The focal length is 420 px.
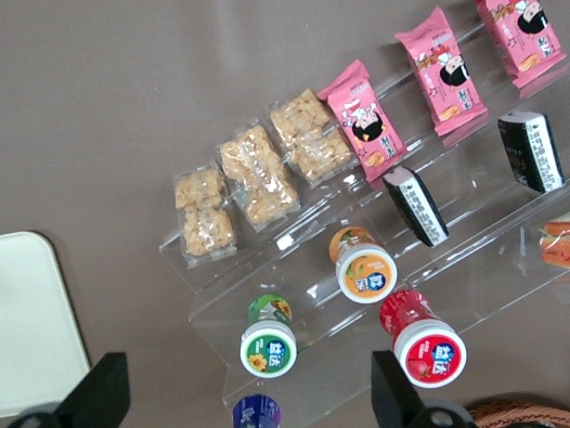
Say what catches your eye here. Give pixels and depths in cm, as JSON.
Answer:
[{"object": "red bottle", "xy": [426, 345], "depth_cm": 33.8}, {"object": "orange bottle", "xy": [364, 268], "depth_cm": 38.9}]

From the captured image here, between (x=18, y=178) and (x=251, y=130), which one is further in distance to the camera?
(x=18, y=178)

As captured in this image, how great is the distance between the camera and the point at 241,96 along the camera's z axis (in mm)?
515

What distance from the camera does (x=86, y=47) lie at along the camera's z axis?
0.500 meters

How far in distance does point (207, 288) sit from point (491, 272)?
386mm

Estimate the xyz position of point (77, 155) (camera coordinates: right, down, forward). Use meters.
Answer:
(-0.267, -0.075, 0.530)

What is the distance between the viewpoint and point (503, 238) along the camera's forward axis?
554mm

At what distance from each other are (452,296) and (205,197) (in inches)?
14.03

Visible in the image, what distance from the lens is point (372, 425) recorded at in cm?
62.3

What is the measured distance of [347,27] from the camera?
0.497m

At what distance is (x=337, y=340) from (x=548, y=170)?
342 millimetres

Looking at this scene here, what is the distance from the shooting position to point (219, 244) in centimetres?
49.9

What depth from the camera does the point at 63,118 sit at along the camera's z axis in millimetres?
519

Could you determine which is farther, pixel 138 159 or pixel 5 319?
pixel 5 319

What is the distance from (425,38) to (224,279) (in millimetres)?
380

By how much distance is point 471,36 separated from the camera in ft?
1.634

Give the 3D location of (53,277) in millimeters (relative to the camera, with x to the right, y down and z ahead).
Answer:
(-317, 88, 565)

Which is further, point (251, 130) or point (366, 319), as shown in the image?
point (366, 319)
